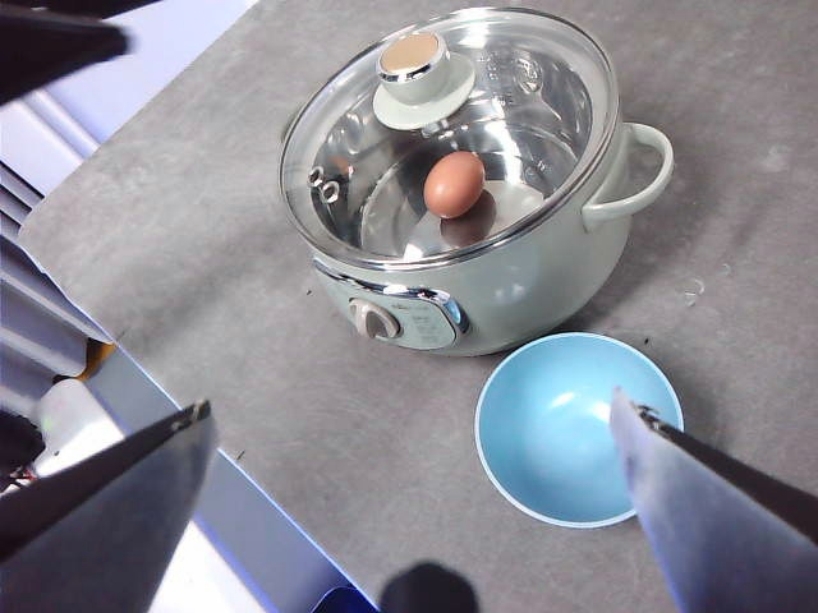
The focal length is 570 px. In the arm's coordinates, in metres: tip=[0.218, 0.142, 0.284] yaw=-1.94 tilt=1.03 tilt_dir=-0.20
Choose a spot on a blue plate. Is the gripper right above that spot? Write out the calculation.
Blue plate: pixel (546, 450)
Where the gripper would land: (538, 609)
Gap right in the picture ≈ 0.017 m
Gap up in the picture ≈ 0.091 m
Picture right, in the arm's axes = (cos(yaw), sin(yaw)) = (cos(-1.94), sin(-1.94)) = (-0.361, -0.933)
Picture up, in the arm's axes = (-sin(yaw), cos(yaw)) = (0.933, -0.361)
Move = gap right · picture right + gap up · picture up = 0.017 · (-0.361, -0.933) + 0.091 · (0.933, -0.361) = (0.079, -0.049) m
New position = tip + move = (0.218, 0.142) + (0.079, -0.049) = (0.297, 0.093) m
Distance to move = √(0.079² + (-0.049)²) = 0.093 m
Lined up (within 0.02 m)? 0.093 ≥ 0.02, so no
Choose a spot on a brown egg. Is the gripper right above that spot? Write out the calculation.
Brown egg: pixel (453, 188)
Where the gripper would land: (538, 609)
Gap right in the picture ≈ -0.021 m
Gap up in the picture ≈ 0.268 m
Picture right, in the arm's axes = (cos(yaw), sin(yaw)) = (cos(-1.94), sin(-1.94)) = (-0.361, -0.933)
Picture up, in the arm's axes = (-sin(yaw), cos(yaw)) = (0.933, -0.361)
Move = gap right · picture right + gap up · picture up = -0.021 · (-0.361, -0.933) + 0.268 · (0.933, -0.361) = (0.258, -0.077) m
New position = tip + move = (0.218, 0.142) + (0.258, -0.077) = (0.476, 0.065) m
Distance to move = √(0.258² + (-0.077)²) = 0.269 m
Lined up (within 0.02 m)? 0.269 ≥ 0.02, so no
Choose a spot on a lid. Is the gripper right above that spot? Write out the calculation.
Lid: pixel (524, 96)
Where the gripper would land: (538, 609)
Gap right in the picture ≈ 0.040 m (measured in the arm's xy plane; from this camera angle, the point appears left of the landing spot)
Gap up in the picture ≈ 0.320 m
Picture right, in the arm's axes = (cos(yaw), sin(yaw)) = (cos(-1.94), sin(-1.94)) = (-0.361, -0.933)
Picture up, in the arm's axes = (-sin(yaw), cos(yaw)) = (0.933, -0.361)
Move = gap right · picture right + gap up · picture up = 0.040 · (-0.361, -0.933) + 0.320 · (0.933, -0.361) = (0.284, -0.153) m
New position = tip + move = (0.218, 0.142) + (0.284, -0.153) = (0.502, -0.011) m
Distance to move = √(0.284² + (-0.153)²) = 0.323 m
Lined up (within 0.02 m)? 0.323 ≥ 0.02, so no
